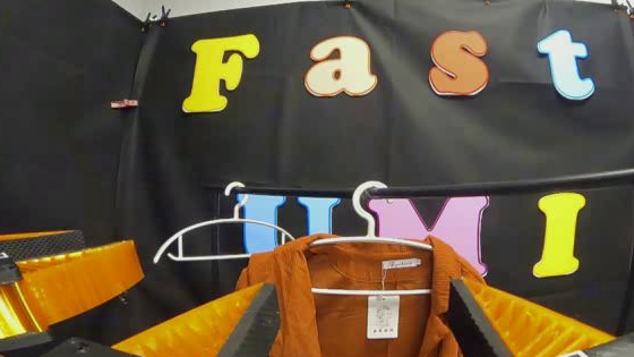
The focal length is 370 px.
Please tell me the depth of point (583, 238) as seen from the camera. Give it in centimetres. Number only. 85.4
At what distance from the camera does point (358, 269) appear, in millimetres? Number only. 551
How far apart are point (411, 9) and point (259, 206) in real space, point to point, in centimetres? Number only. 88.3
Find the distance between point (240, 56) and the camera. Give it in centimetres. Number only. 114.4
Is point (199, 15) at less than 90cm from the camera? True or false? false
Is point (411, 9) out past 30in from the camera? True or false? true
